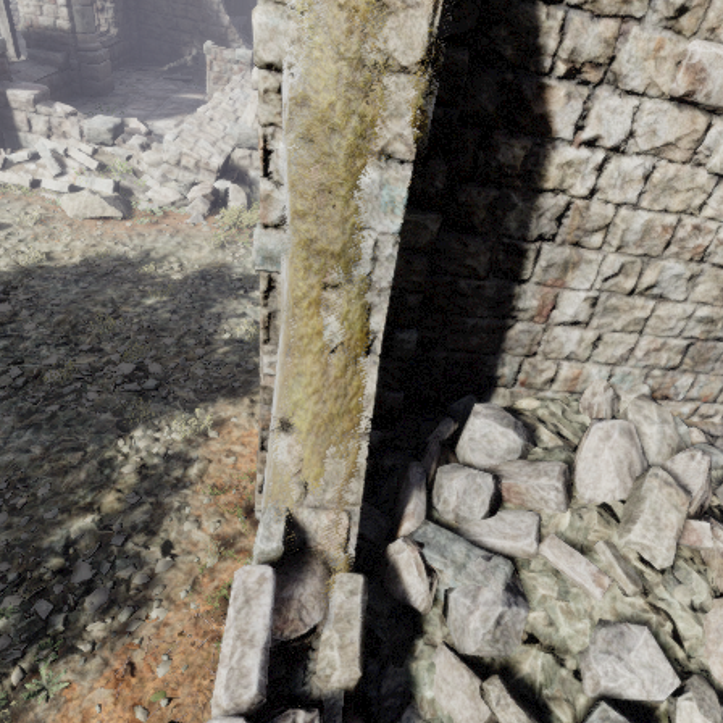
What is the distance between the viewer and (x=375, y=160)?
2.67 meters

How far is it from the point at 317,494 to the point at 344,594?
1.98 feet

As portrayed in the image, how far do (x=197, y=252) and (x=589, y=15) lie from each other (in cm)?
900

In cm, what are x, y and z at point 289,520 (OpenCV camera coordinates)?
(-44, 99, 344)

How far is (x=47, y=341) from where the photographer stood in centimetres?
808

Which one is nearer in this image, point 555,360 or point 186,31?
point 555,360

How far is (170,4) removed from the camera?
1883cm

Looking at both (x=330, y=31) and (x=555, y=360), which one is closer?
(x=330, y=31)

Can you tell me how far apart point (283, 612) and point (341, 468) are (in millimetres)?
848

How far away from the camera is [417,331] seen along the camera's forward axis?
4389 millimetres

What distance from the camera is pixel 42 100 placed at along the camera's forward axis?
1230cm

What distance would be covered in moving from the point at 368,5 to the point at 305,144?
0.74 meters

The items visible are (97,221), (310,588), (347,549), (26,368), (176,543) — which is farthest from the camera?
(97,221)

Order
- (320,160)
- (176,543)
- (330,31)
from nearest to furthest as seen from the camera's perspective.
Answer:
(330,31)
(320,160)
(176,543)

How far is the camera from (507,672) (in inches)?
131

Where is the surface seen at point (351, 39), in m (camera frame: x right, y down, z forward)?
(-0.05, -1.54, 2.35)

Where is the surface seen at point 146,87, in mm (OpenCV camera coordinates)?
(-7265, -9365, 17545)

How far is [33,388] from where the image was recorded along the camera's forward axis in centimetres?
736

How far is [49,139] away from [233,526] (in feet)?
37.2

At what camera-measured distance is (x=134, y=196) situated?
40.1ft

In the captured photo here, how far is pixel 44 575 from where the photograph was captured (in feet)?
17.9

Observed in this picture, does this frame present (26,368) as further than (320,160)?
Yes

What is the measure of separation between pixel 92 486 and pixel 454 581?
4.54m
